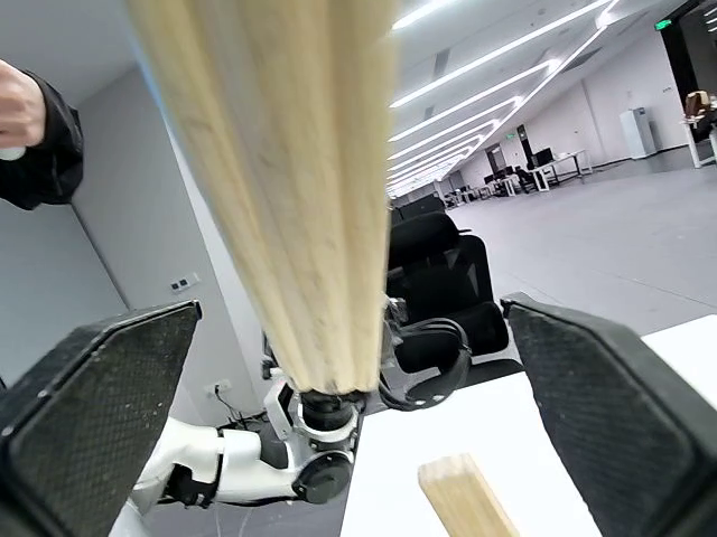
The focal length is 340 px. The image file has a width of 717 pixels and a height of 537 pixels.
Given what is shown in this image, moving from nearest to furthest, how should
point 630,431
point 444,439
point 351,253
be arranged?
point 630,431
point 351,253
point 444,439

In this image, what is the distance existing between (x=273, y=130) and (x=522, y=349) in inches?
3.04

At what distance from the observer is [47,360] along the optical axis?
0.065 metres

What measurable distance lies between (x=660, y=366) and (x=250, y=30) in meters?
0.098

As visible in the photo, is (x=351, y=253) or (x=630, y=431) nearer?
(x=630, y=431)

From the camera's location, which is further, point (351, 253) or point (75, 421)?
point (351, 253)

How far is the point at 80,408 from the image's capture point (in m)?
0.064

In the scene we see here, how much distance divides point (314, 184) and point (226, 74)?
2.7cm

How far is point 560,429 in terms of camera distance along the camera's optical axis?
2.70 inches

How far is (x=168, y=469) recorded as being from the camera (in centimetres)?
31.1

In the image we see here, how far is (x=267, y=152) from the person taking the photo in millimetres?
75

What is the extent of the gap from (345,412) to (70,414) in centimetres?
30.1

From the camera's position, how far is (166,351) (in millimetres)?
85

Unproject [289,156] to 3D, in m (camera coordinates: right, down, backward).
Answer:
(-0.014, -0.030, -0.076)

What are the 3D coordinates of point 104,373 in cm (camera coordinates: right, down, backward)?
(-4.9, 1.6, -6.7)

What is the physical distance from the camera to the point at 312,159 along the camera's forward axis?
7.7 cm

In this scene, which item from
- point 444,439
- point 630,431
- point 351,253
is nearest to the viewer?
point 630,431

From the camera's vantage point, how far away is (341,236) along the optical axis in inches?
3.39

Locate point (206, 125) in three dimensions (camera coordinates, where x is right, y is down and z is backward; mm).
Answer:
(-32, -36, -75)

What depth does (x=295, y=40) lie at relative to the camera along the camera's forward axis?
0.067 m

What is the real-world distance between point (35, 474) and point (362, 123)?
94 millimetres
